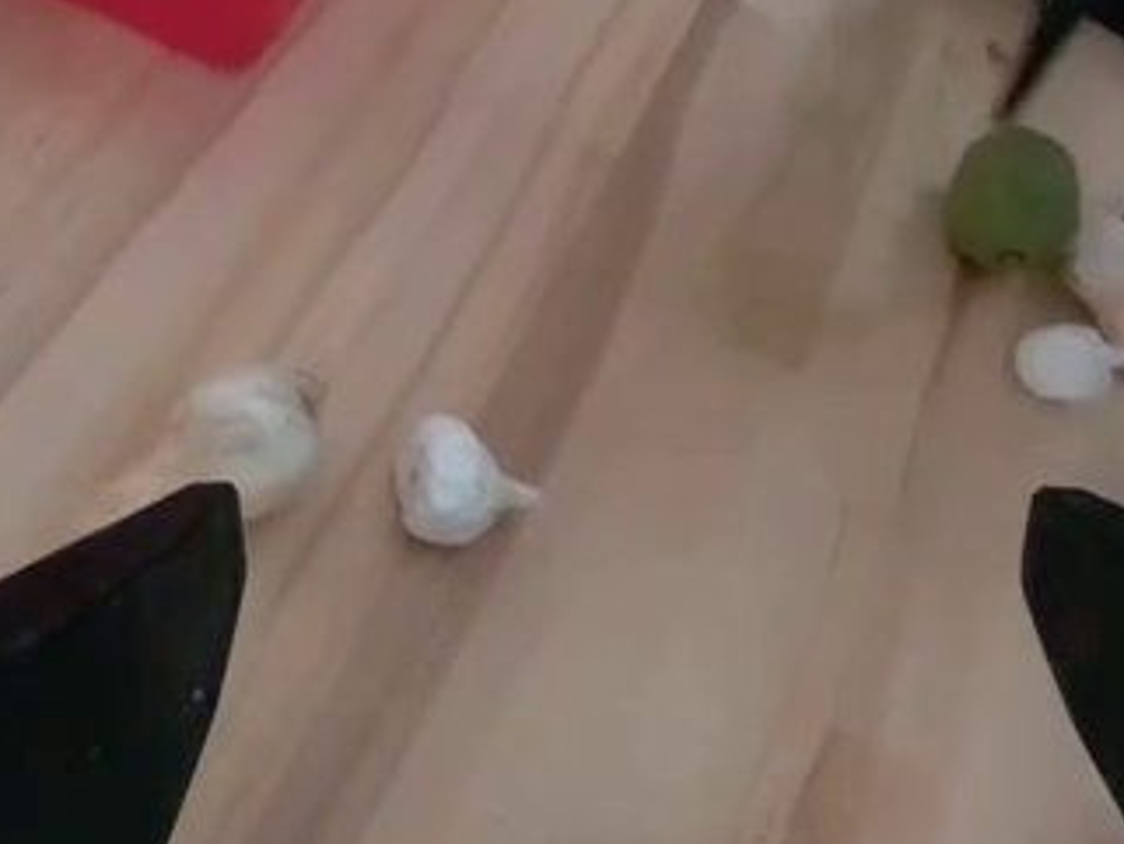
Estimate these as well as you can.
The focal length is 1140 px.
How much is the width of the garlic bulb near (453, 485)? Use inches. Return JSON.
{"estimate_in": 1.3}
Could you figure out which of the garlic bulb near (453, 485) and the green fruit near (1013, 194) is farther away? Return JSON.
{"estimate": "green fruit"}
